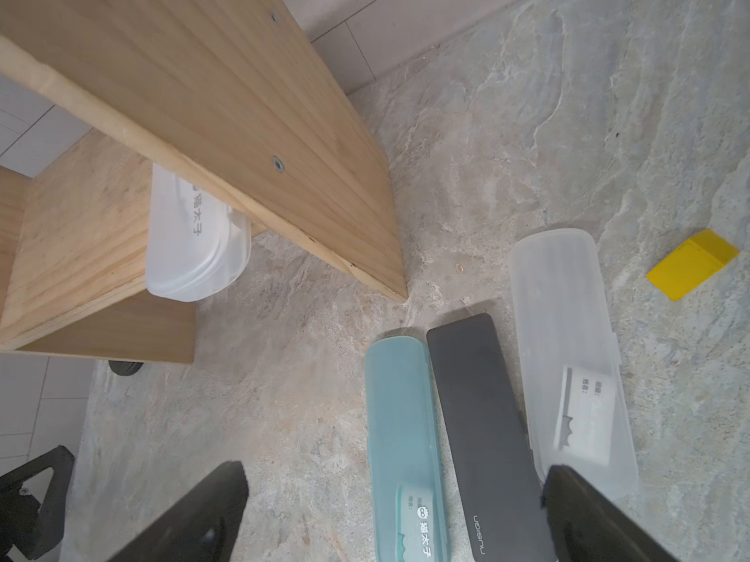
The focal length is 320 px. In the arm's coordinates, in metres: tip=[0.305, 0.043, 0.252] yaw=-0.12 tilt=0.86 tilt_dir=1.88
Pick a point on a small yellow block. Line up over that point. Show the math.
Small yellow block: at (705, 252)
Where the gripper would land: (501, 428)
Gap right in the picture ≈ 0.163 m
Gap up in the picture ≈ 0.125 m
Picture right, in the arm's axes = (cos(yaw), sin(yaw)) = (cos(-0.12), sin(-0.12)) = (0.993, -0.120)
Picture up, in the arm's axes = (-sin(yaw), cos(yaw)) = (0.120, 0.993)
Move = gap right × picture right + gap up × picture up = 0.163 × (0.993, -0.120) + 0.125 × (0.120, 0.993) = (0.177, 0.105) m
Goal = tip + move = (0.305, 0.043) + (0.177, 0.105) = (0.482, 0.148) m
Distance to move = √(0.177² + 0.105²) = 0.206 m
Lined up before the move (within 0.02 m)? 0.206 ≥ 0.02, so no
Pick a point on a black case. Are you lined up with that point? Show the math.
Black case: at (498, 483)
Where the gripper would land: (501, 428)
Gap right in the picture ≈ -0.007 m
Gap up in the picture ≈ -0.042 m
Picture right, in the arm's axes = (cos(yaw), sin(yaw)) = (cos(-0.12), sin(-0.12)) = (0.993, -0.120)
Picture up, in the arm's axes = (-sin(yaw), cos(yaw)) = (0.120, 0.993)
Move = gap right × picture right + gap up × picture up = -0.007 × (0.993, -0.120) + (-0.042) × (0.120, 0.993) = (-0.012, -0.041) m
Goal = tip + move = (0.305, 0.043) + (-0.012, -0.041) = (0.293, 0.002) m
Distance to move = √((-0.012)² + (-0.041)²) = 0.043 m
Lined up (within 0.02 m)? 0.043 ≥ 0.02, so no
